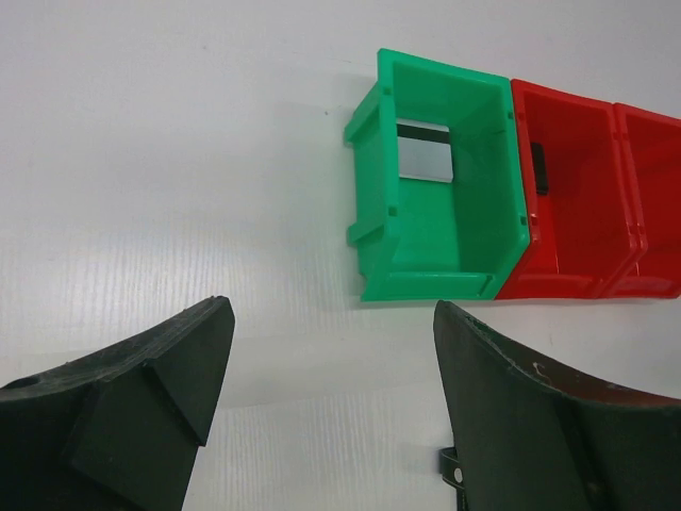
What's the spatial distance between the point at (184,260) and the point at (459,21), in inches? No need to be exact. 15 inches
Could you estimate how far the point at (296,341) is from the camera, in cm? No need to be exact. 31 centimeters
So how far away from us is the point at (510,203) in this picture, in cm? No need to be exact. 32 centimeters
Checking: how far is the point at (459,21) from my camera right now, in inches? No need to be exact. 17 inches
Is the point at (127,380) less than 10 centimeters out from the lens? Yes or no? Yes
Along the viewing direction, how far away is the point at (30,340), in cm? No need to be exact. 26 centimeters
